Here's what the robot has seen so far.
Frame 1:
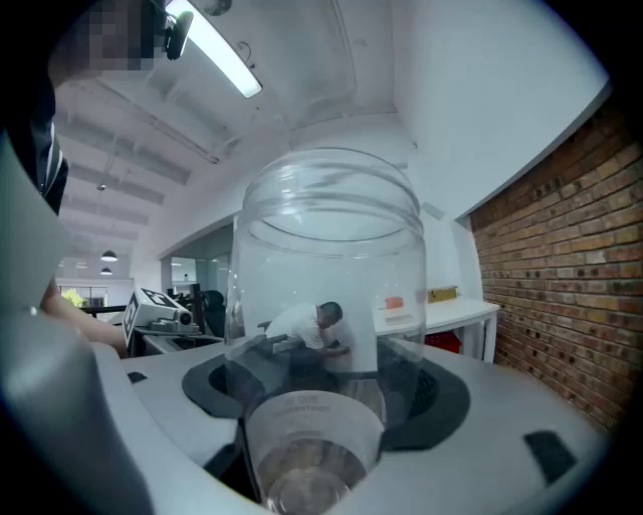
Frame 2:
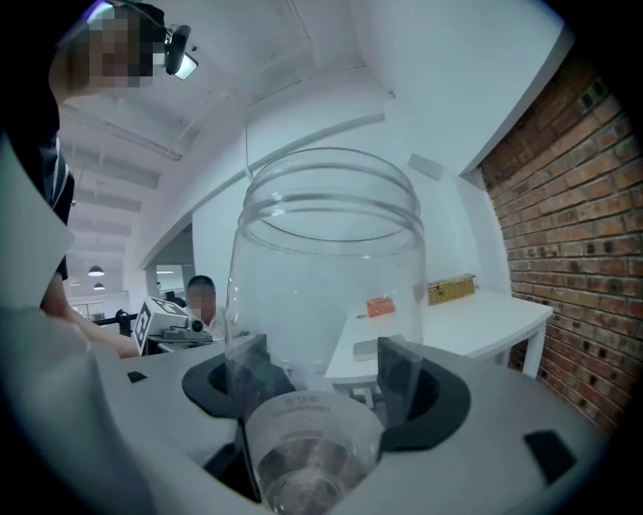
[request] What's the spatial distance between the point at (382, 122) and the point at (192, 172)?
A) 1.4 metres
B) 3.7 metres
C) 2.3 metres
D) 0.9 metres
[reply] C
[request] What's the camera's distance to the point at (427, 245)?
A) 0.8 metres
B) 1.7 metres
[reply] A
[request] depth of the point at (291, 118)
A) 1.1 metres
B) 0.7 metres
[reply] A
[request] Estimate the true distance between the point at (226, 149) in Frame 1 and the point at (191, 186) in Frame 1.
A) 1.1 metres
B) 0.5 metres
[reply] A
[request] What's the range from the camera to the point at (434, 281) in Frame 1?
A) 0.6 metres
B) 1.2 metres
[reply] B
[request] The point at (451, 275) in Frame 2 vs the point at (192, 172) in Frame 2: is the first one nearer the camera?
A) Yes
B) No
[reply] A
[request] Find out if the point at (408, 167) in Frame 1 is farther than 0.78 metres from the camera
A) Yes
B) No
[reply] A
